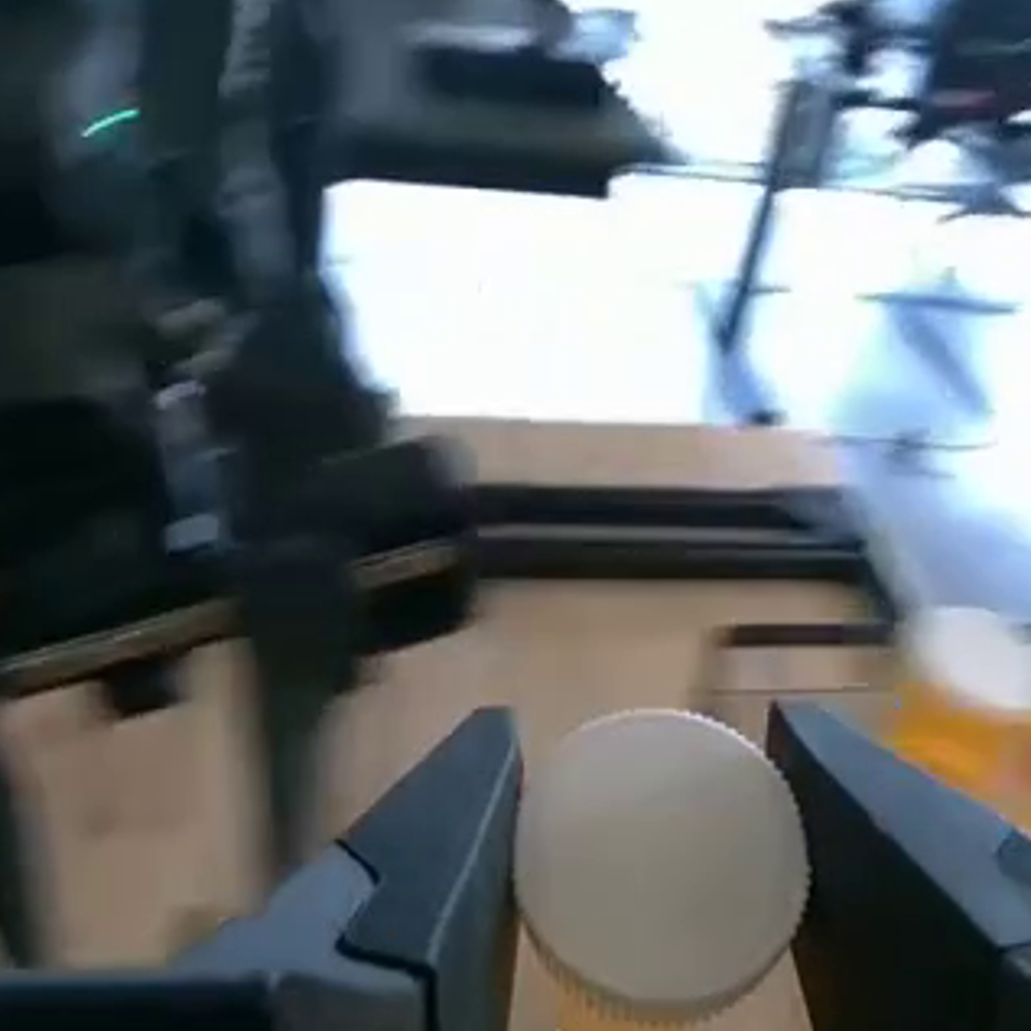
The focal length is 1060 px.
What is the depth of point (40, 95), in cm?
20.1
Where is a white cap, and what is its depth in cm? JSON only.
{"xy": [655, 827], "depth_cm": 8.7}
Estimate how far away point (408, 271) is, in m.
2.792
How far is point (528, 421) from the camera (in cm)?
78.4
